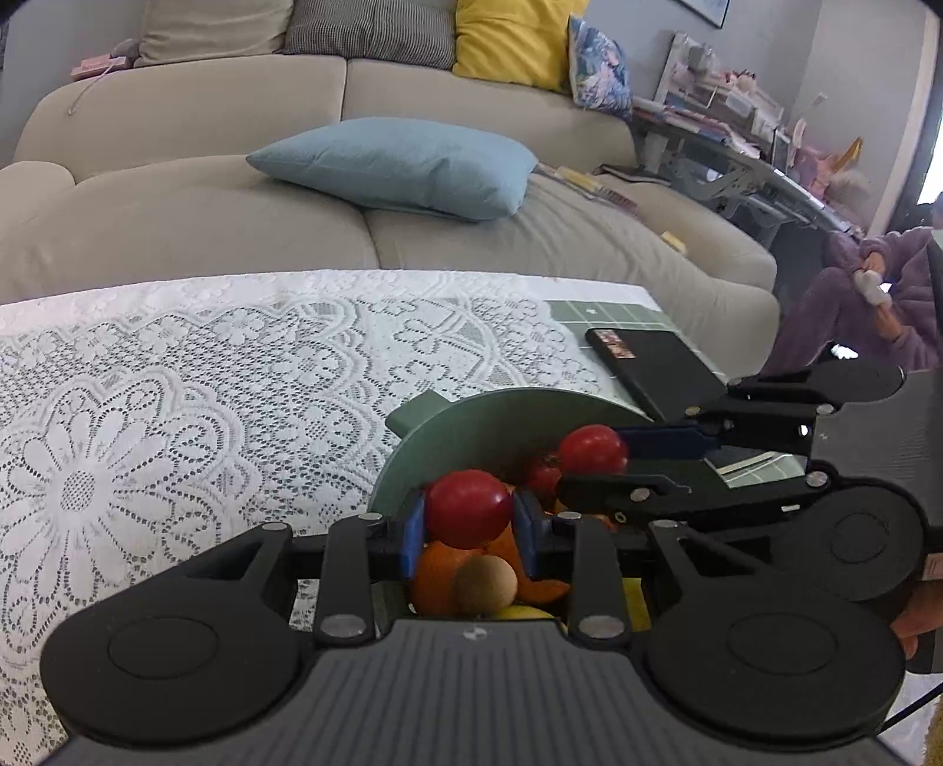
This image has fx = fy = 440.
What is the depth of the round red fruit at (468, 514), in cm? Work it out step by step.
Real span ~ 2.8 cm
Endpoints: (468, 469), (468, 550)
Apparent span = 550 - 469 = 81 px
Depth = focal length * real span / apparent span = 440 * 2.8 / 81 = 15.2 cm
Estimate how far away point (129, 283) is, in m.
0.376
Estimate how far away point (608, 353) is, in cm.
43.5
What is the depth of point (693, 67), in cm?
122.0
